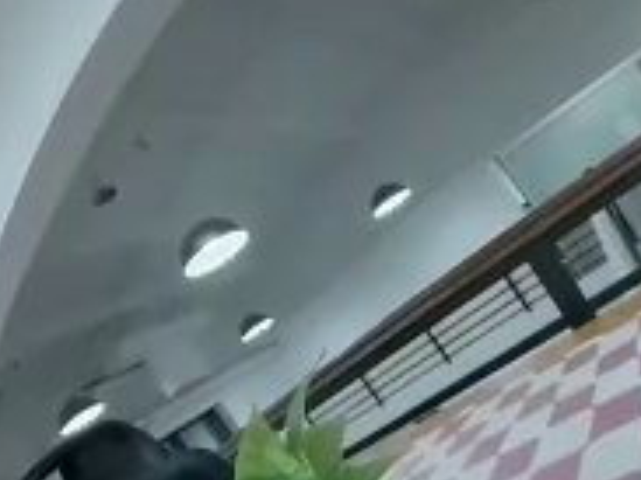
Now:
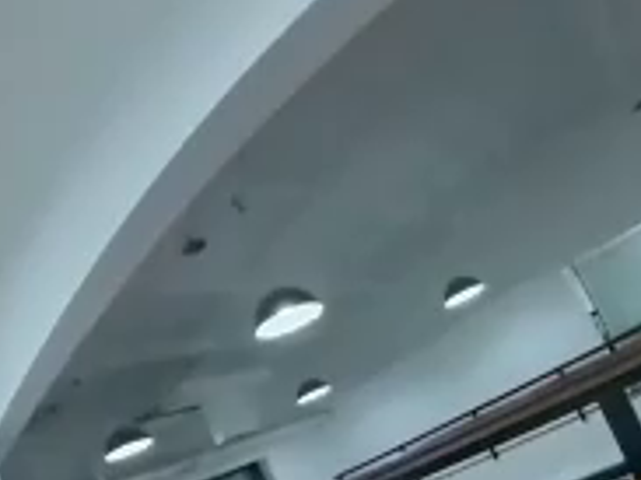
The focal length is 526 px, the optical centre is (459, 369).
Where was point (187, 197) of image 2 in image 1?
[85, 140]
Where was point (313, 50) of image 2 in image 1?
out of view
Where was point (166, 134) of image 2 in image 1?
[52, 74]
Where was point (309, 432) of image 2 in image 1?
[260, 367]
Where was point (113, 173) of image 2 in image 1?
[6, 128]
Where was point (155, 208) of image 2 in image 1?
[55, 153]
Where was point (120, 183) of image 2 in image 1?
[15, 136]
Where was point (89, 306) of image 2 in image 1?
[7, 272]
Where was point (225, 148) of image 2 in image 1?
[115, 77]
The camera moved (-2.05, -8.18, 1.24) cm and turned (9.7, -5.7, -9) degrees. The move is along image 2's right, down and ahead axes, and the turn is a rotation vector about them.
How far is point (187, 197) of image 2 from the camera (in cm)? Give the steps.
Same point in image 1: (85, 140)
Lens distortion: too large to triangulate
Depth by eye ≈ 172.0 cm
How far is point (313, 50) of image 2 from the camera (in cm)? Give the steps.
Same point in image 1: out of view, so can't triangulate
Depth by eye ≈ 136.4 cm
